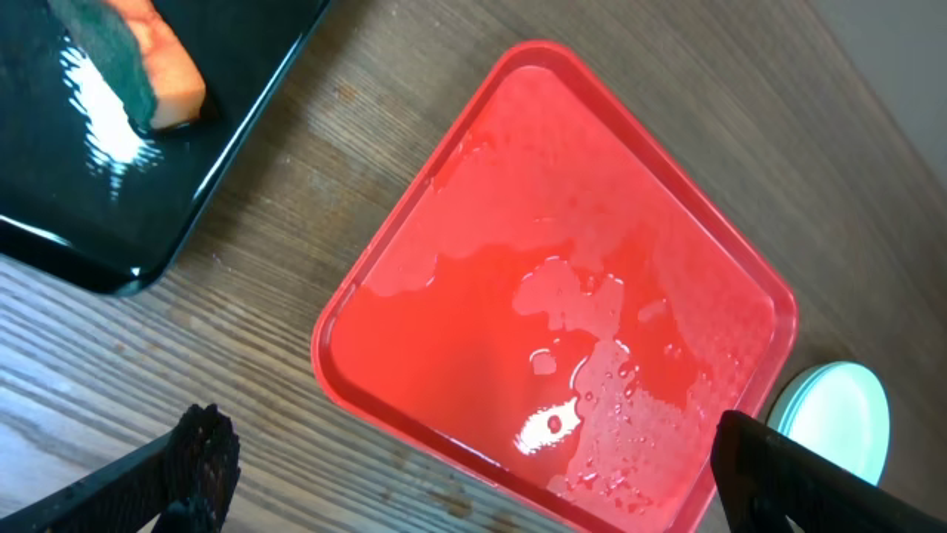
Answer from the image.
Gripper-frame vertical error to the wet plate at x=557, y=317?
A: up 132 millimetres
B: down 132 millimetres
B
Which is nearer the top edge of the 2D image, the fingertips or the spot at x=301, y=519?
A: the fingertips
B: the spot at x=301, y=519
A
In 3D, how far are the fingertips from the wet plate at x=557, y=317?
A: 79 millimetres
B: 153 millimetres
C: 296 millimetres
C
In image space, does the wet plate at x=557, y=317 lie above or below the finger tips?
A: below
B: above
B
